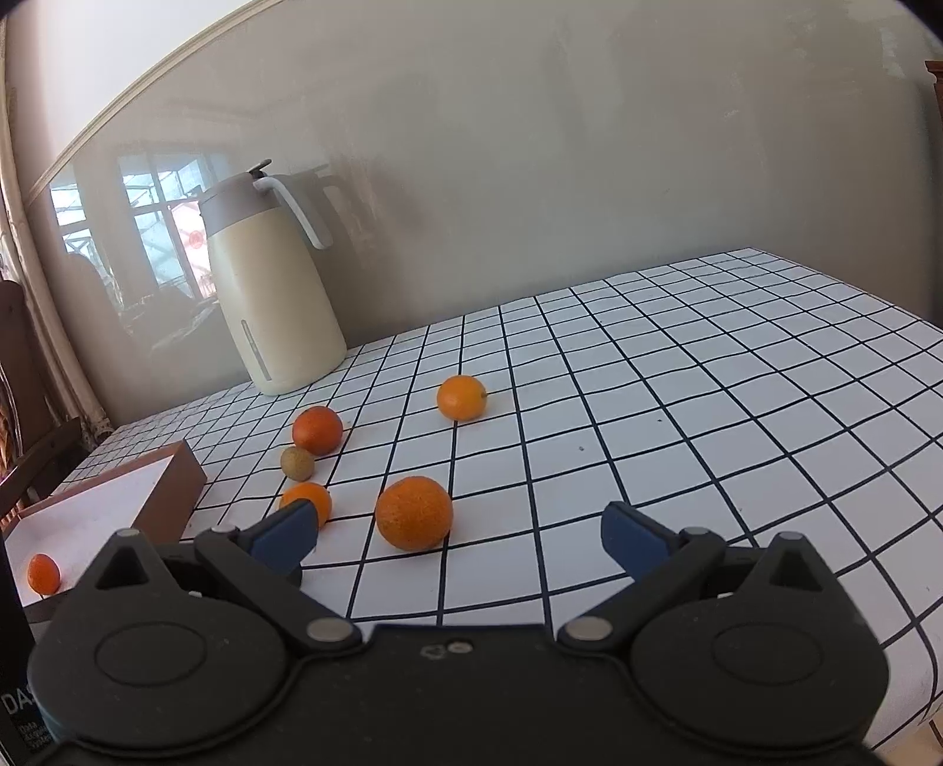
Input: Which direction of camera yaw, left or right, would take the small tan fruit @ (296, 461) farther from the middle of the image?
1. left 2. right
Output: 2
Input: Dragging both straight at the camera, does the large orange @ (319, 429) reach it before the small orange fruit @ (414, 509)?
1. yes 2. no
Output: 2
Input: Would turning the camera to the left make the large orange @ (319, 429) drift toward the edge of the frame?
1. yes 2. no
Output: 2
